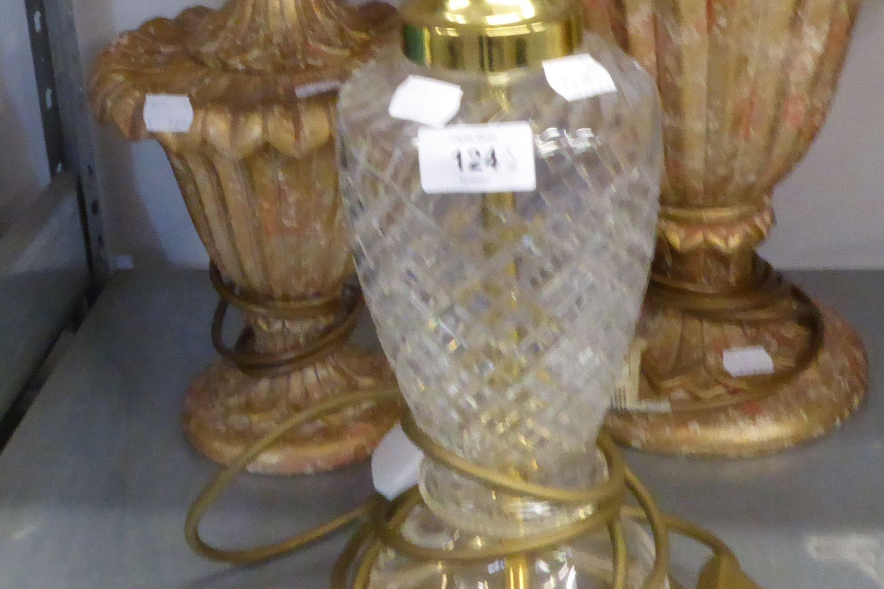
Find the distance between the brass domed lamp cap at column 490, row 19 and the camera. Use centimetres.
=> Looks like 64.2 centimetres.
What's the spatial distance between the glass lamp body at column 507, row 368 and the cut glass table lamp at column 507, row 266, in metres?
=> Straight line: 0.039 metres.
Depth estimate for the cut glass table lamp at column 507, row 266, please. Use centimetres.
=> It's roughly 68.6 centimetres from the lens.
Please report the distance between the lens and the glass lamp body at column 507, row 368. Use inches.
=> 27.3 inches, roughly.
